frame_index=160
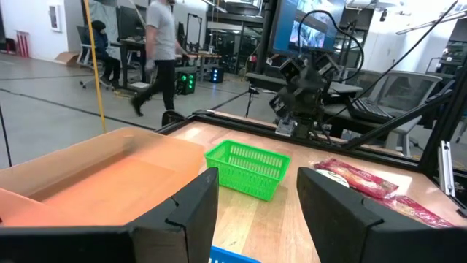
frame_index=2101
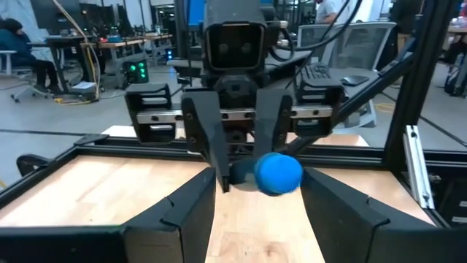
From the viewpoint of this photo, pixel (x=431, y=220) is 14.6 inches away.
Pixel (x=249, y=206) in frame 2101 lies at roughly 16.0 inches from the camera.
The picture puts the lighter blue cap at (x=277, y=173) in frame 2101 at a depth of 3.8 inches.
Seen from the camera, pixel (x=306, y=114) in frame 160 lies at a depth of 28.5 inches.
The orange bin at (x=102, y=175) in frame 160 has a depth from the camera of 16.9 inches.
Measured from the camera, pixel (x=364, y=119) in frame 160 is 36.6 inches away.
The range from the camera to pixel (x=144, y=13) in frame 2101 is 201.3 inches.
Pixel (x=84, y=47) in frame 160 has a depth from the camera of 179.8 inches.
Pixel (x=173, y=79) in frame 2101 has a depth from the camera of 192.9 inches.
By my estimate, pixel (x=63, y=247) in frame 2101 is 1.4 inches from the camera.
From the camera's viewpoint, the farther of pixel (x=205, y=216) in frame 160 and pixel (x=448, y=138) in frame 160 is pixel (x=448, y=138) in frame 160.
